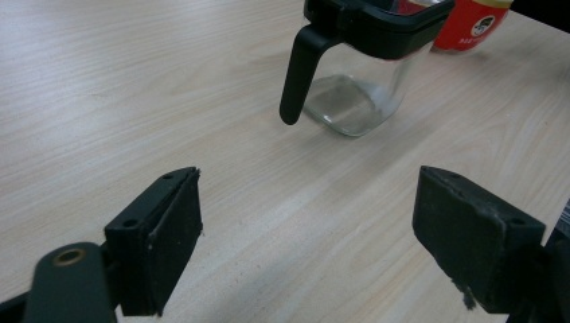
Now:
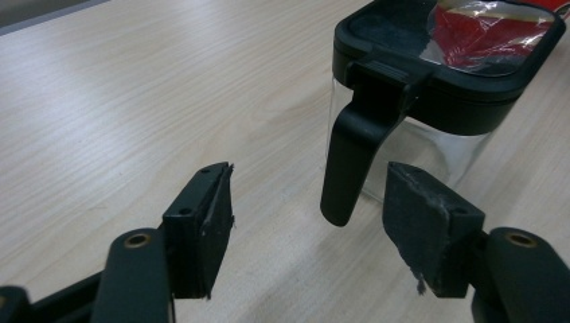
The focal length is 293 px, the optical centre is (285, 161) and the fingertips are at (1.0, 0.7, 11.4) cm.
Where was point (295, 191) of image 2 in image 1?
[261, 110]
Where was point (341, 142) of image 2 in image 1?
[297, 48]
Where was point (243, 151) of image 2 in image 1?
[226, 78]
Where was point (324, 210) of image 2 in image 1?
[281, 112]
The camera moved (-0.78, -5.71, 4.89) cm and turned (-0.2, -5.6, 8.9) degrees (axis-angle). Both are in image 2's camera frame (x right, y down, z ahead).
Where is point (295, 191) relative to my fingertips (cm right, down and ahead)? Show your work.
In image 1: (261, 110)
Lens distortion: small
Corrected for the turn = (261, 110) rotated by (0.2, 5.6, -8.9) degrees = (282, 111)
Disparity in y = 111 − 191 = -80 px
Pixels from centre = 111 − 161 = -50 px
Depth = (focal length × move down − pixels from centre × move ahead) / disparity = (293 × (-5.71) − (-50) × 4.89) / (-80) = (-1673.03 − (-244.5)) / (-80) = -1428.53 / (-80) = 17.9 cm
Right of the camera = (x − centre x) × depth / focal length = (295 − 285) × 17.9 / 293 = 0.6 cm
Down from the camera = (y − centre y) × depth / focal length = (191 − 161) × 17.9 / 293 = 1.8 cm
Offset = (right, down, depth) − fingertips = (0.6, 1.8, 17.9) − (1.0, 0.7, 11.4) = (-0.4, 1.1, 6.5) cm
Would the fingertips close on that exact spot? no
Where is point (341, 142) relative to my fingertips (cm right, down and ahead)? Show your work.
In image 1: (297, 48)
Lens distortion: small
Corrected for the turn = (297, 48) rotated by (0.2, 5.6, -8.9) degrees = (308, 43)
Disparity in y = 43 − 142 = -99 px
Pixels from centre = 43 − 161 = -118 px
Depth = (focal length × move down − pixels from centre × move ahead) / disparity = (293 × (-5.71) − (-118) × 4.89) / (-99) = (-1673.03 − (-577.02)) / (-99) = -1096.01 / (-99) = 11.1 cm
Right of the camera = (x − centre x) × depth / focal length = (341 − 285) × 11.1 / 293 = 2.1 cm
Down from the camera = (y − centre y) × depth / focal length = (142 − 161) × 11.1 / 293 = -0.7 cm
Offset = (right, down, depth) − fingertips = (2.1, -0.7, 11.1) − (1.0, 0.7, 11.4) = (1.1, -1.4, -0.3) cm
Would the fingertips close on that exact spot? maybe
